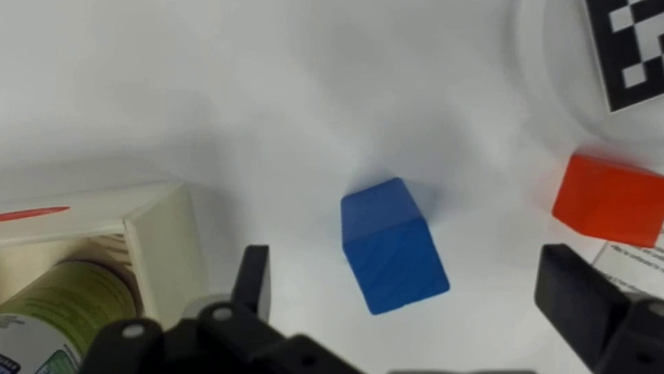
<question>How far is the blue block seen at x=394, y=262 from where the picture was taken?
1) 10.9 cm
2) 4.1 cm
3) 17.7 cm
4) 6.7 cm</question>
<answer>3</answer>
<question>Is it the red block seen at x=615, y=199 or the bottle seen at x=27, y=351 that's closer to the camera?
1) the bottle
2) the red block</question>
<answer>1</answer>
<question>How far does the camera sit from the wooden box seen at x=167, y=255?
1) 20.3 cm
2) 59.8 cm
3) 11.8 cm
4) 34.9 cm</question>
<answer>1</answer>
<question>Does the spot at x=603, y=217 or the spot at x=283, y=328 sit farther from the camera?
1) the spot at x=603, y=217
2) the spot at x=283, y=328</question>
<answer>2</answer>
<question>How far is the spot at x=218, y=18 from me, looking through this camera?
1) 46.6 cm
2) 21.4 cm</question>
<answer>2</answer>
